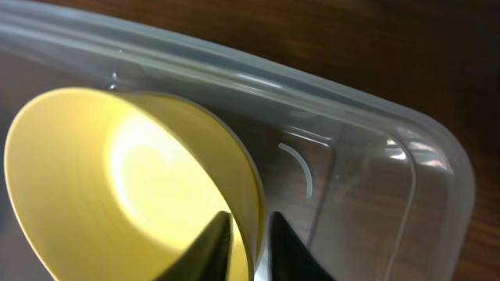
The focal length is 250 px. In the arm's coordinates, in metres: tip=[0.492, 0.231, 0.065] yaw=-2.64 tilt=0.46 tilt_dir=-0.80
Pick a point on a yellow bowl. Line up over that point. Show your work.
Yellow bowl: at (129, 165)
Spot straight below the gripper: (262, 194)
Offset right in the image ≈ -0.071 m
Offset up in the image ≈ 0.022 m
Image right, in the arm's axes = (cos(yaw), sin(yaw)) = (cos(-2.64), sin(-2.64)) = (-0.877, -0.481)
Image up, in the arm's axes = (-sin(yaw), cos(yaw)) = (0.481, -0.877)
Move = offset right × image right + offset up × image up = -0.071 × (-0.877, -0.481) + 0.022 × (0.481, -0.877) = (0.073, 0.015) m
Goal = tip + move = (0.492, 0.231) + (0.073, 0.015) = (0.565, 0.246) m
Distance to move = √(0.073² + 0.015²) = 0.075 m
Already lined up (within 0.02 m)? 0.075 ≥ 0.02, so no
